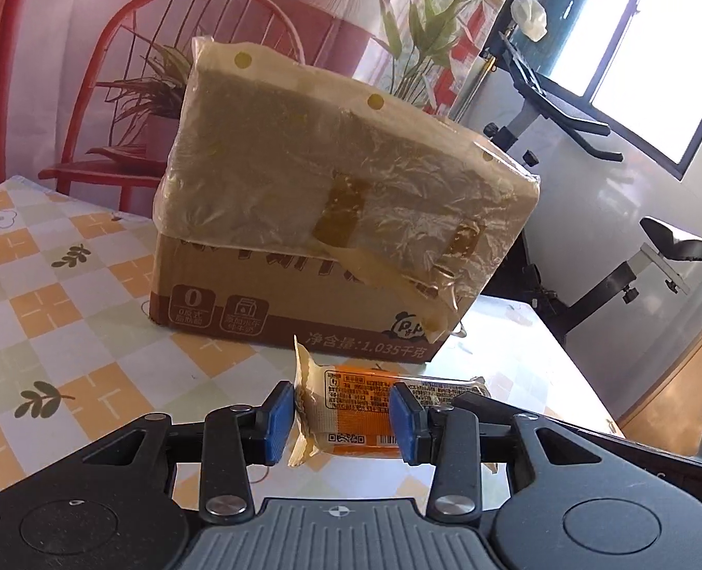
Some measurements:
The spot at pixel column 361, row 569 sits 4.5 centimetres from the camera.
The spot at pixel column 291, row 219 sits 26.6 centimetres from the camera.
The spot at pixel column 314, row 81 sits 21.7 centimetres from the camera.
